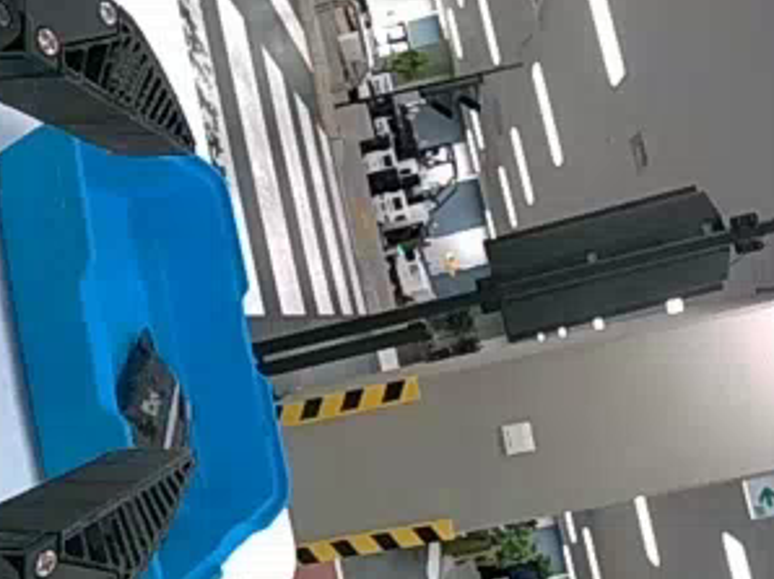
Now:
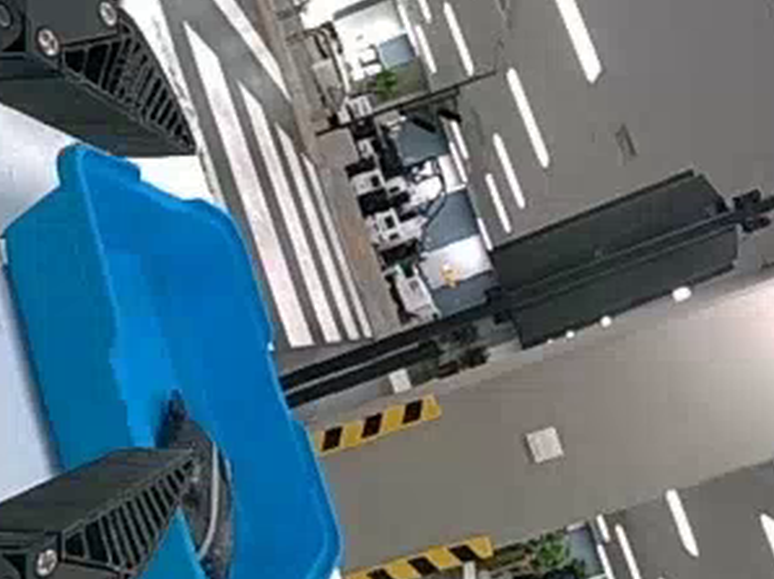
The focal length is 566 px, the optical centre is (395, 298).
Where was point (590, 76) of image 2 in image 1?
[613, 80]
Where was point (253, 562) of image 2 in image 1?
[204, 499]
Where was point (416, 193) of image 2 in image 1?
[428, 177]
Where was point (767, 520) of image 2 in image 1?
[728, 539]
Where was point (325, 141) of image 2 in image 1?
[343, 114]
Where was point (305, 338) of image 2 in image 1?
[297, 308]
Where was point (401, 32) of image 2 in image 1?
[432, 12]
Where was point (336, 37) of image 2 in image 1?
[366, 10]
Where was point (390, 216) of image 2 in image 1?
[399, 198]
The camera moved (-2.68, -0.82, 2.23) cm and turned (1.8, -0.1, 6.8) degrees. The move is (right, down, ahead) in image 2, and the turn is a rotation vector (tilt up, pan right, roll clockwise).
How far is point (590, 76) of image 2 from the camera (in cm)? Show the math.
Same point in image 1: (613, 80)
Lens distortion: small
Without the rotation = (613, 80) rotated by (-1.8, 0.1, -6.8) degrees = (585, 76)
Shift in x = 585 − 590 = -5 px, too small to triangulate
Estimated depth ≈ 458.5 cm
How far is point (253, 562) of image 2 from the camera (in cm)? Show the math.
Same point in image 1: (204, 499)
Lens distortion: small
Without the rotation = (204, 499) rotated by (-1.8, 0.1, -6.8) degrees = (229, 541)
Shift in x = 229 − 253 = -24 px
Pixels from centre = 229 − 395 = -166 px
Depth = (focal length × move right − pixels from centre × move ahead) / shift = (566 × (-2.68) − (-166) × 2.23) / (-24) = (-1516.88 − (-370.18)) / (-24) = -1146.7 / (-24) = 47.8 cm
